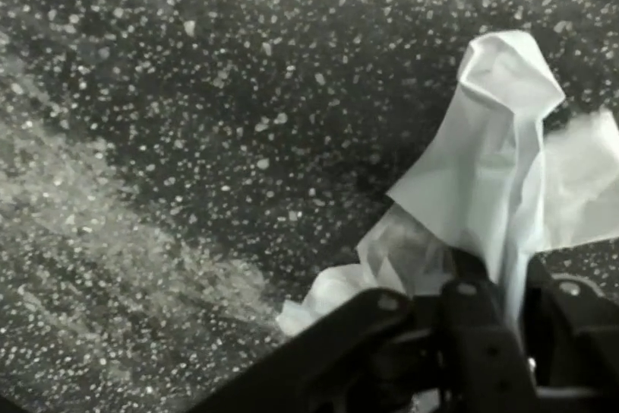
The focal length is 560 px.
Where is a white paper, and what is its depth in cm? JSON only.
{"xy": [509, 193], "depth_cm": 14.7}
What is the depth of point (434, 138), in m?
0.176
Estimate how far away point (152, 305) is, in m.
0.212
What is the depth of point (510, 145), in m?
0.149
